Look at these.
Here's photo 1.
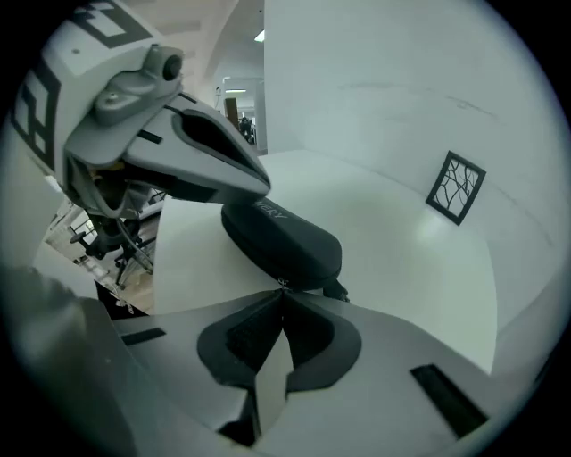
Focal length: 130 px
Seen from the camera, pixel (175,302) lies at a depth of 11cm.
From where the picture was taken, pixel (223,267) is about 15cm away.
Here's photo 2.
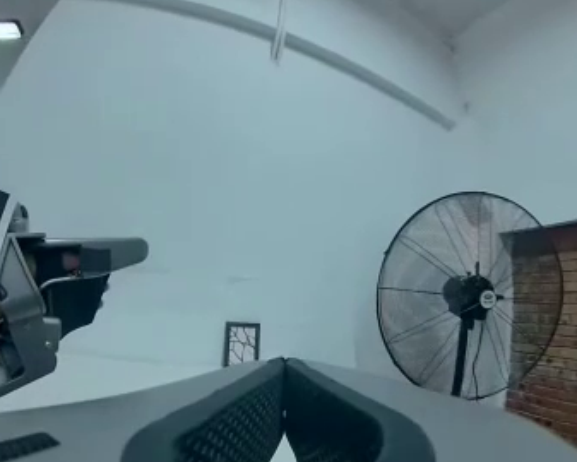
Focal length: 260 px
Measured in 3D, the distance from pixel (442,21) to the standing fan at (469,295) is 209cm.
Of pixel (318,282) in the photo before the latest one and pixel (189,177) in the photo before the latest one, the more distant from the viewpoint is pixel (318,282) in the photo before the latest one.
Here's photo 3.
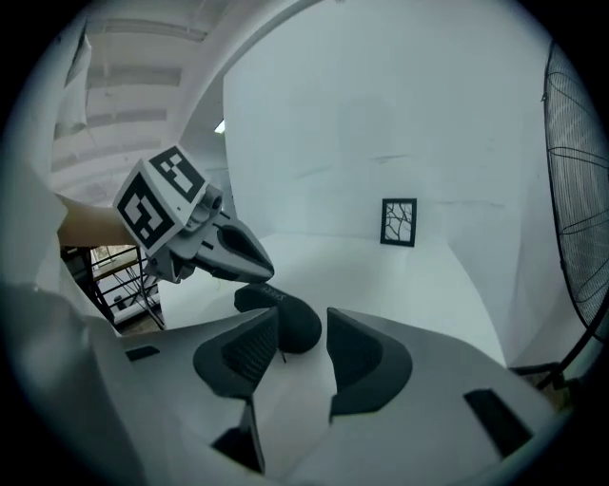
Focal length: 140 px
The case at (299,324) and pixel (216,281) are 30cm apart.
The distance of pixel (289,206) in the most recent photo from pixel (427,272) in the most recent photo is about 60cm.
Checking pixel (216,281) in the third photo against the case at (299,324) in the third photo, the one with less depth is the case at (299,324) in the third photo.
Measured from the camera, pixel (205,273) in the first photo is 14cm away.
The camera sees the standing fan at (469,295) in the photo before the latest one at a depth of 79cm.
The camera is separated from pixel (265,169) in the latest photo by 71cm.
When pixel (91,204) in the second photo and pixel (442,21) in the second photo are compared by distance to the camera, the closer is pixel (91,204) in the second photo.
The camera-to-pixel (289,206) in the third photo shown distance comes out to 69cm.
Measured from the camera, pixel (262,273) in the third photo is 17cm away.
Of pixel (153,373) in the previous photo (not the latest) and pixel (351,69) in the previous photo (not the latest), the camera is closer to pixel (153,373) in the previous photo (not the latest).
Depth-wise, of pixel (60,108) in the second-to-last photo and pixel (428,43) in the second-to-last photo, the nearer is pixel (60,108) in the second-to-last photo.
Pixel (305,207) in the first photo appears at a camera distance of 25cm.
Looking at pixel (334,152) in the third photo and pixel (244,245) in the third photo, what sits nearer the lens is pixel (244,245) in the third photo.
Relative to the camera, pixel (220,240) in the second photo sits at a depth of 82cm.
